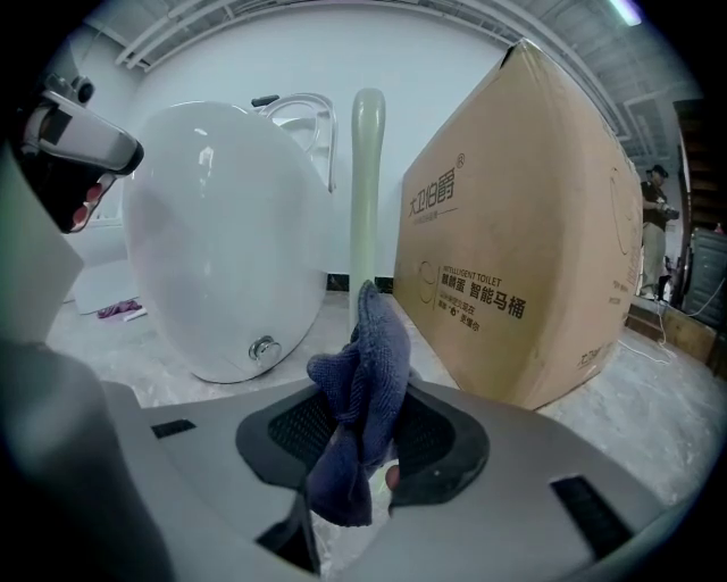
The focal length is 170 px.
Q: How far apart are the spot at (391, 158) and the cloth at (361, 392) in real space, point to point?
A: 103 centimeters
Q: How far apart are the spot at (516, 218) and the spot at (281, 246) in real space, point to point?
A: 37 centimeters
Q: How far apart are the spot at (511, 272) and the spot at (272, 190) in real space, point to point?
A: 37 centimeters
